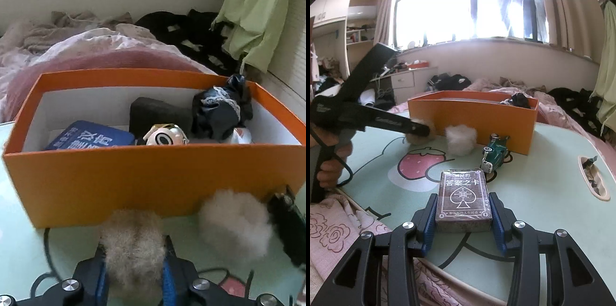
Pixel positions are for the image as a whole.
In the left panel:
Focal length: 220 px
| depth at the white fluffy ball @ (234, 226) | 125mm |
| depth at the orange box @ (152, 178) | 123mm |
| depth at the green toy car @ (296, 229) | 137mm |
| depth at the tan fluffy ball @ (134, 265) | 94mm |
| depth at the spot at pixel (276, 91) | 946mm |
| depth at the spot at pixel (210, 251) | 139mm |
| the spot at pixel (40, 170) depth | 102mm |
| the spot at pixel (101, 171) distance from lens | 112mm |
